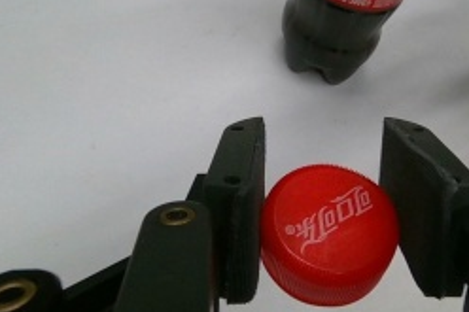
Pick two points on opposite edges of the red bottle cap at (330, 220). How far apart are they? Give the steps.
True span ≈ 3.2 cm
Endpoints: (330, 165), (330, 305)
Span in pixels = 305 - 165 = 140 px
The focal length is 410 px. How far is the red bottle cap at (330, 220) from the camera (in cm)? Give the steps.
Distance from the camera = focal length * true span / span in pixels = 410 * 3.2 / 140 = 9.4 cm
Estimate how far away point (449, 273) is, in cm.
8.3
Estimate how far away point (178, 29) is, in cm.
26.0
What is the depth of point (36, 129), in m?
0.21
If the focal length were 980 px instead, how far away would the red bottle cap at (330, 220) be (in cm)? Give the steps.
Distance from the camera = focal length * true span / span in pixels = 980 * 3.2 / 140 = 22.4 cm
